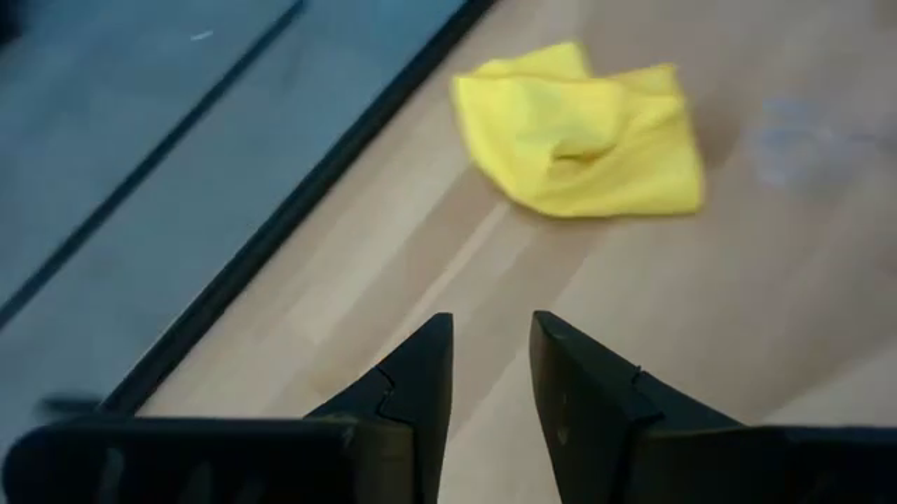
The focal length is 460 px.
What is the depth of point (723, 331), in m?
0.35
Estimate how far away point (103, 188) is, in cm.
165.4
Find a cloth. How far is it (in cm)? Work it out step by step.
Pixel: (582, 129)
Opposite edges: (462, 134), (691, 125)
Span in the image = √((691 − 462)² + (134 − 125)²) = 229 px
True span ≈ 20.9 cm
Distance from the camera = focal length × true span / span in the image = 460 × 20.9 / 229 = 42.0 cm
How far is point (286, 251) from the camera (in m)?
0.44
